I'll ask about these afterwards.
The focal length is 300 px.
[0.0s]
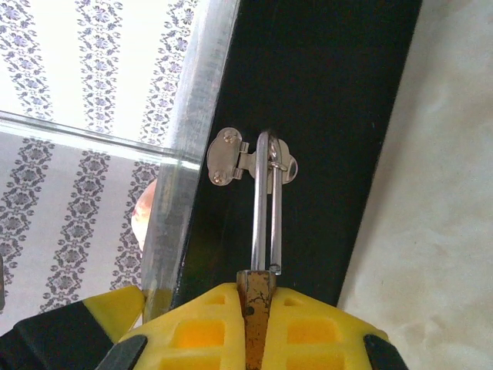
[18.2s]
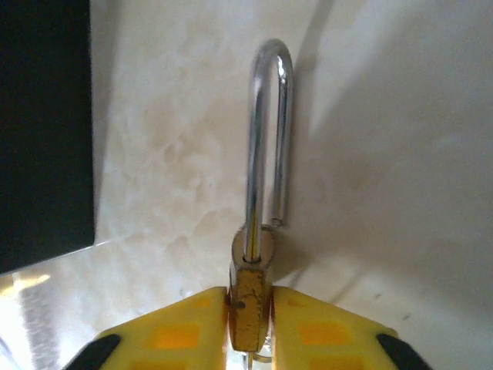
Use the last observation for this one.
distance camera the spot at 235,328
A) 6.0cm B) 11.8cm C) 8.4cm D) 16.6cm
C
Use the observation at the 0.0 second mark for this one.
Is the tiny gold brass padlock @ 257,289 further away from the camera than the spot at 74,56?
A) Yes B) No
B
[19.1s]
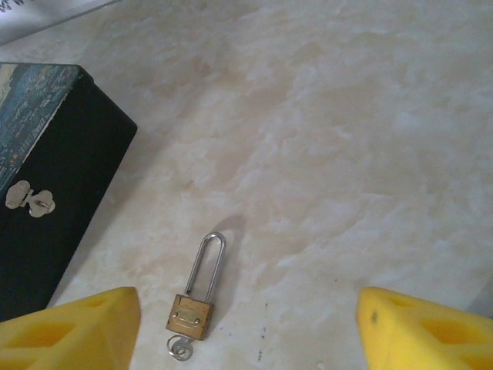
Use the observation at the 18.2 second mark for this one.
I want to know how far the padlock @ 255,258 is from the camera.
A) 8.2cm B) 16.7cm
A
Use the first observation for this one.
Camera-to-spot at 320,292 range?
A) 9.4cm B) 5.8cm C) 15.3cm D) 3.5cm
C
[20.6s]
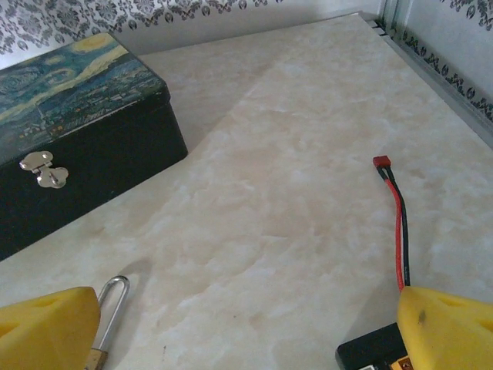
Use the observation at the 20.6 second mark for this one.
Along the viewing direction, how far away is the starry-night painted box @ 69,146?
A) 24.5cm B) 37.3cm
A
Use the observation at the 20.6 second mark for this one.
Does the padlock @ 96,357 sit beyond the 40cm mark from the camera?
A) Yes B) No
B
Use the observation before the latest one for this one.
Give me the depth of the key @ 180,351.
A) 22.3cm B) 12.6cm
A
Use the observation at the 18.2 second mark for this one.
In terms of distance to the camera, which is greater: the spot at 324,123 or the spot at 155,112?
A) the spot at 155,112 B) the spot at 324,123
A
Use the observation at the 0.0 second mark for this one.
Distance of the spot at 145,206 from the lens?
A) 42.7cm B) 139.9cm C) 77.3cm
A
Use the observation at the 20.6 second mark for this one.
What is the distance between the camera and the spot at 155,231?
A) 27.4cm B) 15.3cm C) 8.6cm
A
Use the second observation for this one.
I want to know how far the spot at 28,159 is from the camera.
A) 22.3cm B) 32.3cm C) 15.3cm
C
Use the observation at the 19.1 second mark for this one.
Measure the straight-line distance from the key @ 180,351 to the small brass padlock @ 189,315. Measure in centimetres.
3.0cm.
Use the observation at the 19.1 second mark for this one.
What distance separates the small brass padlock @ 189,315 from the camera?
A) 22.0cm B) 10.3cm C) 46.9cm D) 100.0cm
A
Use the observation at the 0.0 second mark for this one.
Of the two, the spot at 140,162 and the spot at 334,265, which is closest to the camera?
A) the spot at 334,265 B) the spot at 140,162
A
